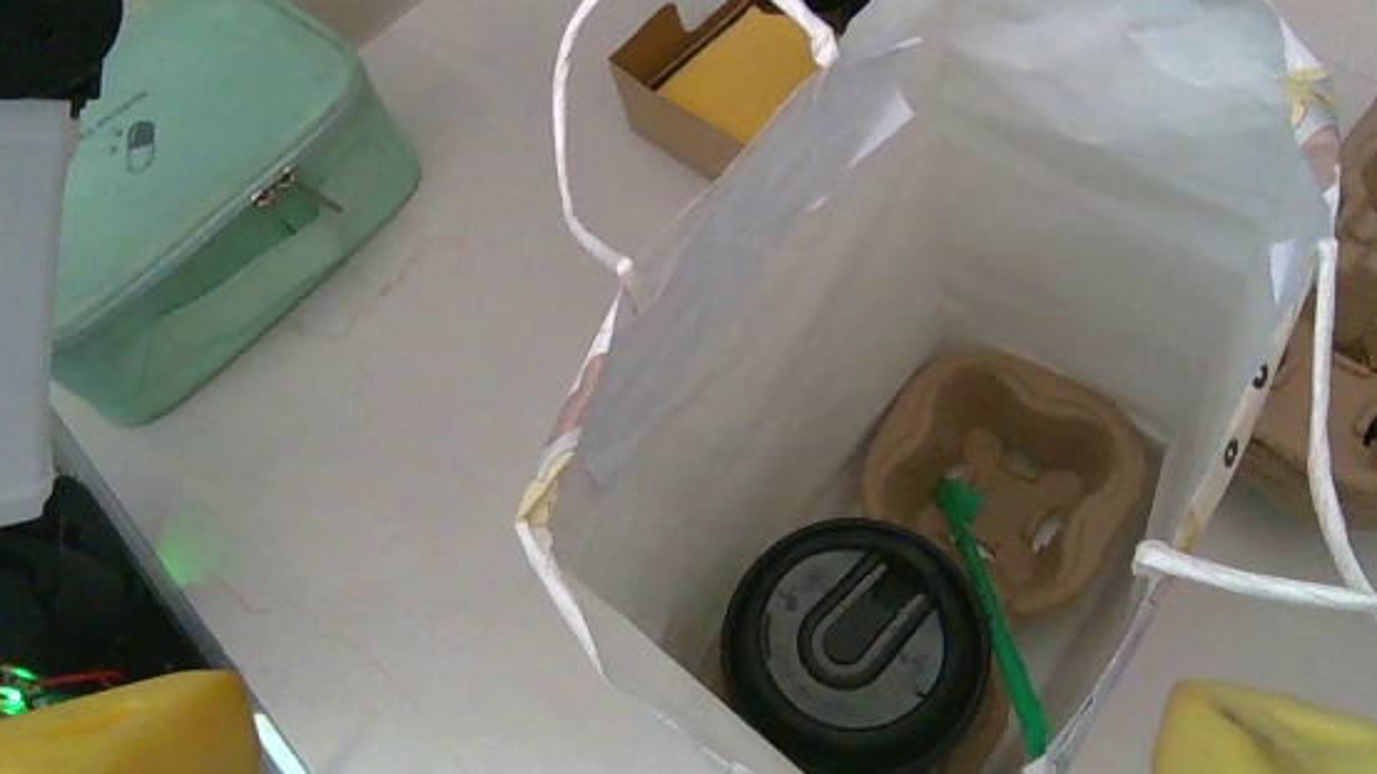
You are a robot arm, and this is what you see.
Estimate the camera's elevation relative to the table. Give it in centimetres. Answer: It's 45 centimetres up.
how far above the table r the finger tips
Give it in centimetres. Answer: The tips are 35 centimetres up.
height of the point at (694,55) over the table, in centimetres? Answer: It's 2 centimetres up.
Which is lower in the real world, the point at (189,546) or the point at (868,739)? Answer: It's the point at (189,546).
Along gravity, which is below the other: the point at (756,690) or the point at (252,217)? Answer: It's the point at (252,217).
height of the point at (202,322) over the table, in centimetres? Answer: Its height is 4 centimetres.
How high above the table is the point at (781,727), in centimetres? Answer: It's 12 centimetres up.
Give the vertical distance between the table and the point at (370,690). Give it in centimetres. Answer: It's 0 centimetres up.
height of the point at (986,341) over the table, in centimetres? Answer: It's 6 centimetres up.
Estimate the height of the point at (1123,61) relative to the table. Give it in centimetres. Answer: It's 23 centimetres up.
